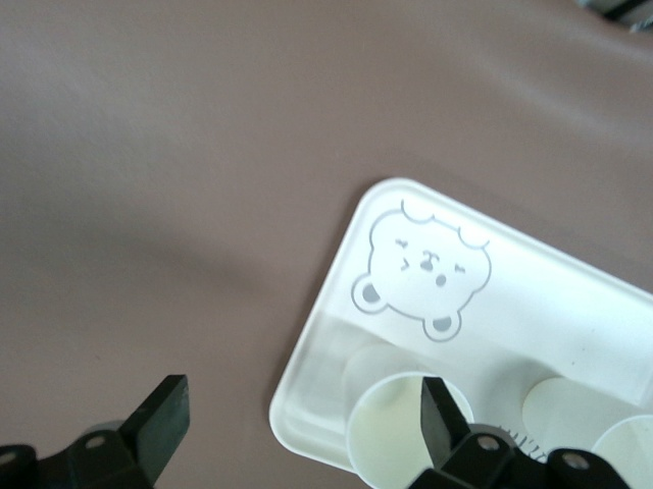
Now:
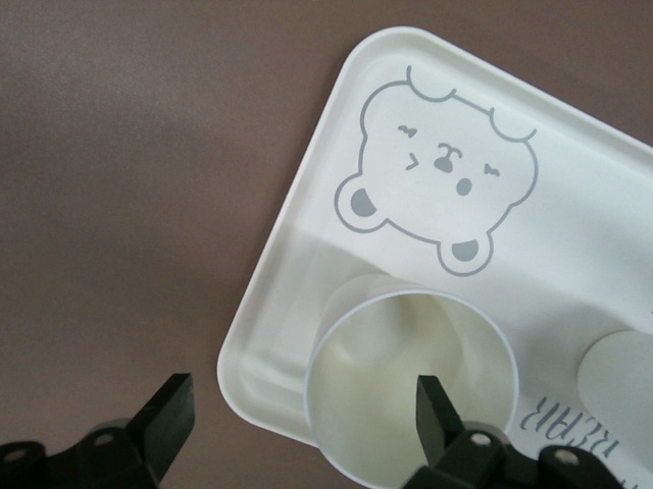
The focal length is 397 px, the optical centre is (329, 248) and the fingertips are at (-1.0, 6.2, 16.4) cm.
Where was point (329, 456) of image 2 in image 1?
[361, 476]
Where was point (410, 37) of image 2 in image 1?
[404, 184]
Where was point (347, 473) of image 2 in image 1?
[370, 485]
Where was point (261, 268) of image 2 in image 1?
[302, 342]
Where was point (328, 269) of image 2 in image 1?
[347, 340]
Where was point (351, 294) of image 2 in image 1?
[364, 358]
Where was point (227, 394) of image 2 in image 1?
[276, 432]
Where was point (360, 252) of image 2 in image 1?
[370, 327]
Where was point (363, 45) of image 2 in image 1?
[373, 190]
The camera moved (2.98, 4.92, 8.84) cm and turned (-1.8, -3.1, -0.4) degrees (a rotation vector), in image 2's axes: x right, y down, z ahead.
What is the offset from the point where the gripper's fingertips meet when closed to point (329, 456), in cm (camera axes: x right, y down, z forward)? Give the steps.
Same point in image 1: (361, 476)
Lens distortion: small
With the camera's turn undone = (361, 476) rotated by (1.8, 3.1, 0.4) degrees = (380, 461)
Shift in x = 380 - 329 = 51 px
Pixels from centre = 380 - 329 = 51 px
Depth = (focal length * move right - pixels from centre * move ahead) / shift = (397 * 2.98 - 51 * 8.84) / 51 = (1183.06 - 450.84) / 51 = 732.22 / 51 = 14.4 cm
Right of the camera = (x - centre x) * depth / focal length = (329 - 329) * 14.4 / 397 = 0.0 cm
Down from the camera = (y - centre y) * depth / focal length = (456 - 248) * 14.4 / 397 = 7.5 cm
Offset = (right, down, depth) - fingertips = (0.0, 7.5, 14.4) - (-1.0, 6.2, 16.4) = (1.0, 1.3, -2.0) cm
Between the fingers? maybe
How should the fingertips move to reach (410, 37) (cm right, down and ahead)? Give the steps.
Same point in image 1: (404, 184)
Lens distortion: small
With the camera's turn undone = (404, 184) rotated by (1.8, 3.1, 0.4) degrees = (427, 171)
Shift in y = 171 - 37 = 134 px
Pixels from centre = 171 - 248 = -77 px
Depth = (focal length * move down - pixels from centre * move ahead) / shift = (397 * 4.92 - (-77) * 8.84) / 134 = (1953.24 - (-680.68)) / 134 = 2633.92 / 134 = 19.7 cm
Right of the camera ≈ 4.0 cm
Down from the camera ≈ -10.7 cm
Offset = (right, down, depth) - fingertips = (4.0, -10.7, 19.7) - (-1.0, 6.2, 16.4) = (5.0, -16.9, 3.3) cm
Between the fingers? no
